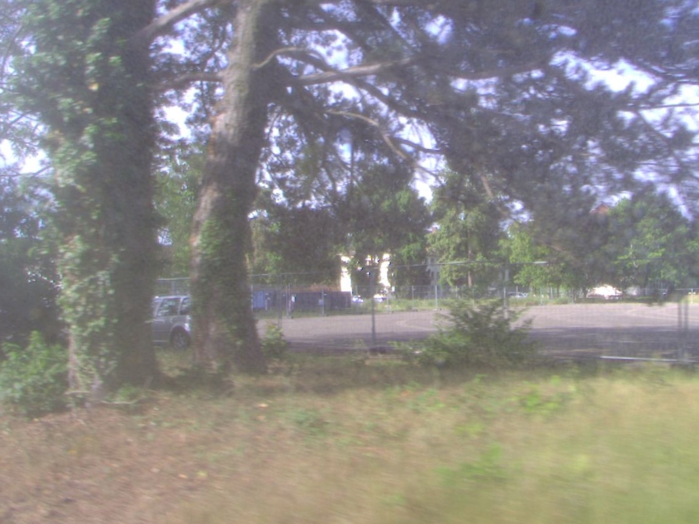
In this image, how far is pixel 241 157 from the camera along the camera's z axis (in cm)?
961

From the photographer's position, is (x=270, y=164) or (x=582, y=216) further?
(x=270, y=164)

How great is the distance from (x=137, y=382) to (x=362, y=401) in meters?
2.32

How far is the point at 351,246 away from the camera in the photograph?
16729 mm

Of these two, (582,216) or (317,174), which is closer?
(582,216)

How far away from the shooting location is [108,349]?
21.9ft

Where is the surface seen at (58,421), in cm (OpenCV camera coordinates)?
(-270, 144, 627)

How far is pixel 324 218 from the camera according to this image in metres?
18.2

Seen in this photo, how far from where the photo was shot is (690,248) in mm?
8285

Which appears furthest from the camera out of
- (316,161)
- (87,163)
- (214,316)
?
(316,161)

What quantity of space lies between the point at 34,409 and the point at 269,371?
10.8 ft

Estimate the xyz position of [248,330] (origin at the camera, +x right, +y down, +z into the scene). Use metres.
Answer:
(-1.35, 0.91, 8.92)

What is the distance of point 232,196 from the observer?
9379 mm

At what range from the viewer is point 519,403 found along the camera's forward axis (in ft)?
19.4

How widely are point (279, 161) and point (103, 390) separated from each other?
12348mm

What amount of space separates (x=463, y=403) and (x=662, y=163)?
4884mm

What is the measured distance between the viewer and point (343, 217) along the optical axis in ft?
52.9

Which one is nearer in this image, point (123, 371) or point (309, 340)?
point (123, 371)

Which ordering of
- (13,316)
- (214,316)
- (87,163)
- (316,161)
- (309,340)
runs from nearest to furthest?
(87,163) → (214,316) → (316,161) → (13,316) → (309,340)

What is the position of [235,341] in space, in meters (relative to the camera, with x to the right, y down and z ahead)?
(-1.50, 1.03, 8.79)

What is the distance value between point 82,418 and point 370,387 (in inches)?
119

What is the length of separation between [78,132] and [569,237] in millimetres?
7134

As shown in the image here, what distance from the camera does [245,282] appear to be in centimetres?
915
